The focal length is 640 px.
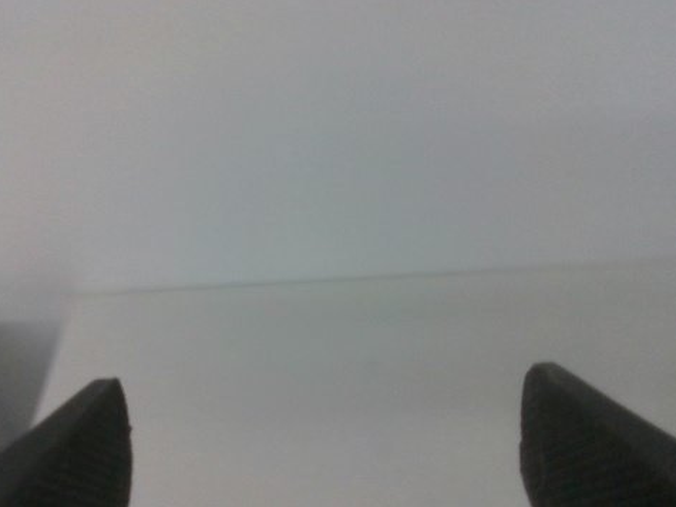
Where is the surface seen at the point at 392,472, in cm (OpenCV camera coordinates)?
(4.2, 17.2, 51.0)

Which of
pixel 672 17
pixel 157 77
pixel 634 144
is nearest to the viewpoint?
pixel 157 77

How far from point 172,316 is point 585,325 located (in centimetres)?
40.9

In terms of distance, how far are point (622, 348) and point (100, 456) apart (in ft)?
1.955

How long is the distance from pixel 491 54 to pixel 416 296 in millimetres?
247

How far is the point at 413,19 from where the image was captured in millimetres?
555

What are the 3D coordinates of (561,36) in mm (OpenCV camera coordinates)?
(198, -193, 584)

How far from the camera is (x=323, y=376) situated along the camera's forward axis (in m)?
0.591

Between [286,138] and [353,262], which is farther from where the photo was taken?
[353,262]

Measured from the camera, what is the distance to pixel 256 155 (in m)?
0.602

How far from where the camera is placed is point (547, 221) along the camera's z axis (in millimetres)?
693

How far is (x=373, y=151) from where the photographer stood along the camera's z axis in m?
0.619

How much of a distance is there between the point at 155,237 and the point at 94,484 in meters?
0.561

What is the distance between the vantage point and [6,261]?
2.073ft

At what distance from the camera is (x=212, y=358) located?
0.610m

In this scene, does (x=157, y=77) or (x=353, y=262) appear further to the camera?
(x=353, y=262)

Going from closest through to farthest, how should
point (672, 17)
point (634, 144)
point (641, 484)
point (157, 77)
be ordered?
1. point (641, 484)
2. point (157, 77)
3. point (672, 17)
4. point (634, 144)

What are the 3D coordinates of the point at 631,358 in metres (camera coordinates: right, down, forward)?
(0.267, 0.095, 0.603)

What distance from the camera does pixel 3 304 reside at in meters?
0.663

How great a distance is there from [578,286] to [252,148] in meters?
0.364

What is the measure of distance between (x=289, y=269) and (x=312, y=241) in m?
0.044

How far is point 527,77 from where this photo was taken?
23.61 inches

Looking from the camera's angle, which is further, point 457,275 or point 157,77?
point 457,275
